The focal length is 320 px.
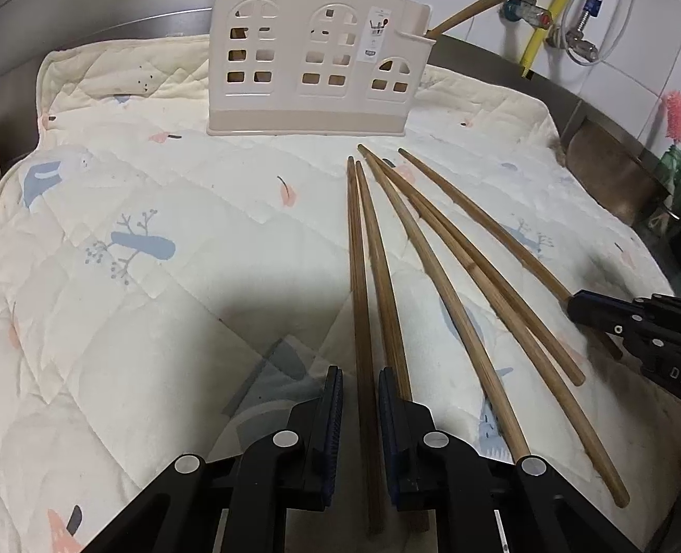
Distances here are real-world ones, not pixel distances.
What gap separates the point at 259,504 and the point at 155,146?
268 mm

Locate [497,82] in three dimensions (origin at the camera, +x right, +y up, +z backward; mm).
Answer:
(233, 305, -384)

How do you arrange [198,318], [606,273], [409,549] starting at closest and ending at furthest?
[409,549] < [198,318] < [606,273]

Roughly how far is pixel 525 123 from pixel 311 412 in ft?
1.783

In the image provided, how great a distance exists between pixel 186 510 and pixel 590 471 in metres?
0.175

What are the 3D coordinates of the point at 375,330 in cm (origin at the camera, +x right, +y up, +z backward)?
(1.6, -2.5, -14.5)

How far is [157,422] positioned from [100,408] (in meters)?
0.029

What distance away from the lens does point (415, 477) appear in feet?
0.215

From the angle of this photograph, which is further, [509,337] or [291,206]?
[291,206]

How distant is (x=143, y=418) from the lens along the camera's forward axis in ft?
0.324

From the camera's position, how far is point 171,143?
22.6 centimetres

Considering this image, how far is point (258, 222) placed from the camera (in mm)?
180

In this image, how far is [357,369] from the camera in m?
0.130

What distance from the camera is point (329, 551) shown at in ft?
0.261

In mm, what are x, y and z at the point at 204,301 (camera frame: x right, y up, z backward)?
(-63, -11, -140)

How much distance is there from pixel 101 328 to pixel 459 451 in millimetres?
152

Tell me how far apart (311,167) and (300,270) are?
0.102m

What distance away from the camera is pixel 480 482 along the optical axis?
0.187ft

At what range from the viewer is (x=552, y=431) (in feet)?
0.384

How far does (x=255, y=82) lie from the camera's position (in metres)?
0.221

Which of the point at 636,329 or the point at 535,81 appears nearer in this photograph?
the point at 636,329

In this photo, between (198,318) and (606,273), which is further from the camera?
(606,273)

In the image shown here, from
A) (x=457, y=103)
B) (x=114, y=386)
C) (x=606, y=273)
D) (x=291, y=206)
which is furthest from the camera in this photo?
(x=457, y=103)
